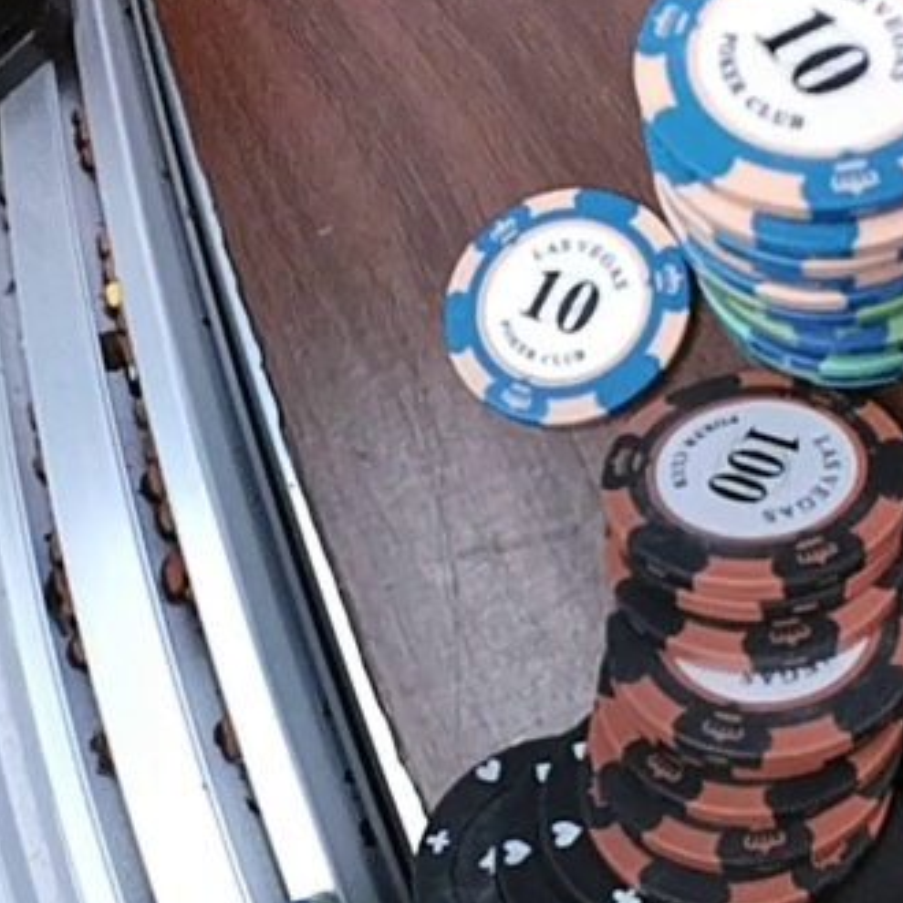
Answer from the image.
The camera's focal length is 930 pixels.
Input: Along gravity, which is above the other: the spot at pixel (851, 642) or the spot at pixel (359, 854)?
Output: the spot at pixel (851, 642)
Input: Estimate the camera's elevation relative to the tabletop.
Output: 13.0 centimetres
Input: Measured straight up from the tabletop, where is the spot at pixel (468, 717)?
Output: 0.0 centimetres
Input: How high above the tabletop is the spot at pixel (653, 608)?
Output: 2.2 centimetres
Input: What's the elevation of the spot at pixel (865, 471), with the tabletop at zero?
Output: 1.7 centimetres
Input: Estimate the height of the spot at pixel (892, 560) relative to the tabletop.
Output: 1.7 centimetres
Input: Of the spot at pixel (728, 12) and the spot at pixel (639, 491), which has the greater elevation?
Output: the spot at pixel (728, 12)
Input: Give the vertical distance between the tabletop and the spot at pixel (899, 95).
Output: 4.8 centimetres
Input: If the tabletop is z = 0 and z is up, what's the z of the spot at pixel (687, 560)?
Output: 2.6 centimetres
